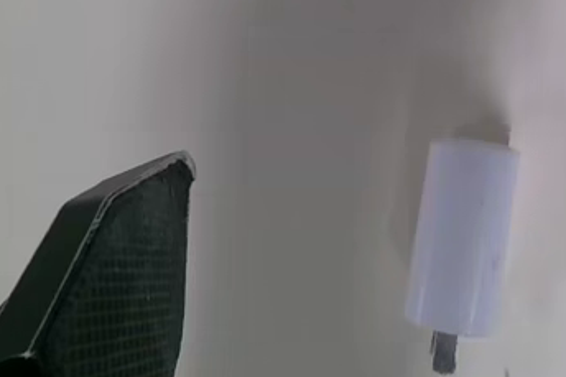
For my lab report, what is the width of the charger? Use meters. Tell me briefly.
0.025 meters, roughly.
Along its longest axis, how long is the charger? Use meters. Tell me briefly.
Best guess, 0.066 meters.
